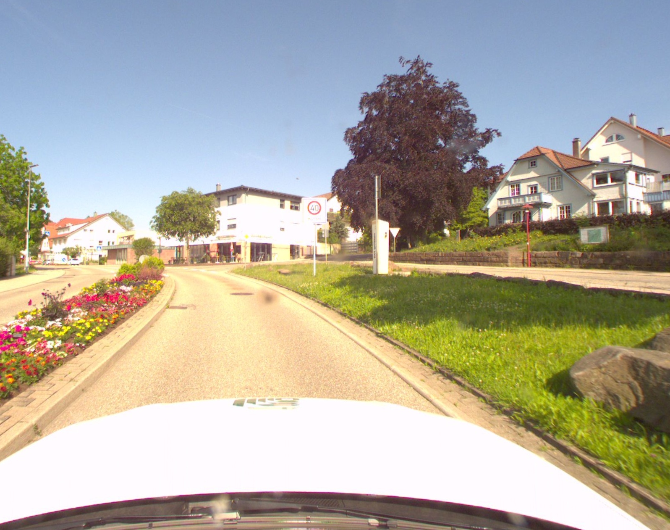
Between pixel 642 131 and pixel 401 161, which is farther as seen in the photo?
pixel 642 131

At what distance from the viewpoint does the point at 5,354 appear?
4.06 m

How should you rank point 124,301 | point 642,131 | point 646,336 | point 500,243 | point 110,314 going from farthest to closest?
1. point 642,131
2. point 500,243
3. point 124,301
4. point 110,314
5. point 646,336

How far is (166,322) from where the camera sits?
8057 mm

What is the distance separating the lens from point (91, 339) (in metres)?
5.47

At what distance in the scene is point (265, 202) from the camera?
163 feet

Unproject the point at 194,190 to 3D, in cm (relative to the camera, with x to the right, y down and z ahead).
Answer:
(-1545, -803, 4210)

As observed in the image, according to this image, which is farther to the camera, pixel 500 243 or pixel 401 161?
pixel 401 161

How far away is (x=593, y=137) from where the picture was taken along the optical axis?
5575cm

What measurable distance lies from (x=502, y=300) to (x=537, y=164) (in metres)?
41.3

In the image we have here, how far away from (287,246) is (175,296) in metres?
40.4

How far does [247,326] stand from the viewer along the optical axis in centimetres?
780

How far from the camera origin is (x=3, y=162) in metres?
26.9

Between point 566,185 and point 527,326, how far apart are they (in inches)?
1638

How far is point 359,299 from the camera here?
9424mm

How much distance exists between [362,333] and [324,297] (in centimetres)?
378

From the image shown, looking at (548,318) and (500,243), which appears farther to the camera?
(500,243)

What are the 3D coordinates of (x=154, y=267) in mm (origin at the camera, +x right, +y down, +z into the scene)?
(-8572, 119, 18016)

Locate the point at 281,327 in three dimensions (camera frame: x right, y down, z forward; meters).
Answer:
(-1.08, 1.16, 7.74)

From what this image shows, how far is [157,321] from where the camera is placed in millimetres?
8206

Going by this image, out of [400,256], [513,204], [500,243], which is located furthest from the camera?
[513,204]

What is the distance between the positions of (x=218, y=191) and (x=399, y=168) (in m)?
23.6

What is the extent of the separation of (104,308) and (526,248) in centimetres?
2532
